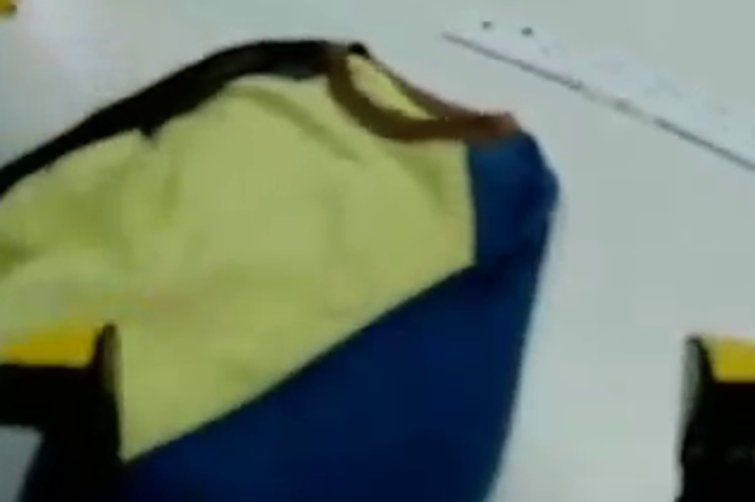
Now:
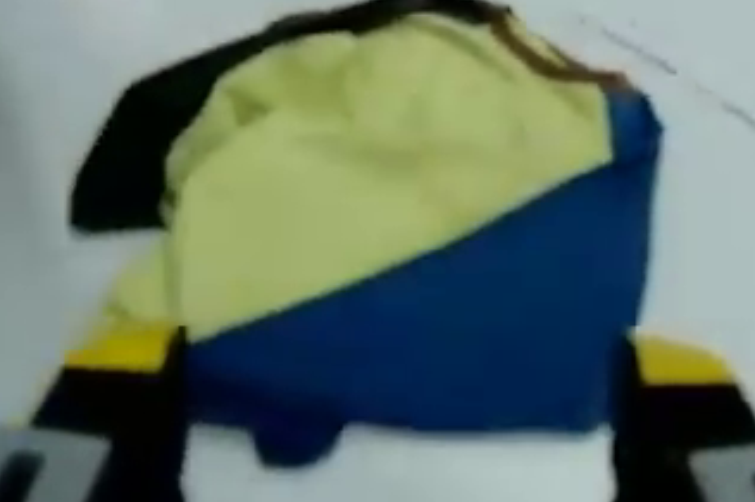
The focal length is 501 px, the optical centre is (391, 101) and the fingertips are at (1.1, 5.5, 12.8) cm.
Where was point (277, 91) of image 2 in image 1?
[41, 228]
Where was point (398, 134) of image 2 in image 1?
[200, 257]
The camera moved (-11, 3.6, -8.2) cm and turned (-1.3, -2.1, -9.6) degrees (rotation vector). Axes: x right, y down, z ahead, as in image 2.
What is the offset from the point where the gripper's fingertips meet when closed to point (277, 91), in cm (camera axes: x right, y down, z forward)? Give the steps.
In image 1: (41, 228)
Lens distortion: too large to triangulate
Estimated depth ~ 29.0 cm
Right of the camera = (x - centre x) * depth / focal length = (277 - 391) * 29.0 / 501 = -6.6 cm
Down from the camera = (y - centre y) * depth / focal length = (91 - 101) * 29.0 / 501 = -0.6 cm
Offset = (right, down, depth) - fingertips = (-6.6, -0.6, 29.0) - (1.1, 5.5, 12.8) = (-7.7, -6.1, 16.2) cm
Between the fingers? no
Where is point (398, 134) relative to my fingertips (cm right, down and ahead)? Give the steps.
In image 1: (200, 257)
Lens distortion: too large to triangulate
Estimated depth ~ 31.0 cm
Right of the camera = (x - centre x) * depth / focal length = (398 - 391) * 31.0 / 501 = 0.4 cm
Down from the camera = (y - centre y) * depth / focal length = (134 - 101) * 31.0 / 501 = 2.0 cm
Offset = (right, down, depth) - fingertips = (0.4, 2.0, 31.0) - (1.1, 5.5, 12.8) = (-0.7, -3.5, 18.2) cm
Between the fingers? no
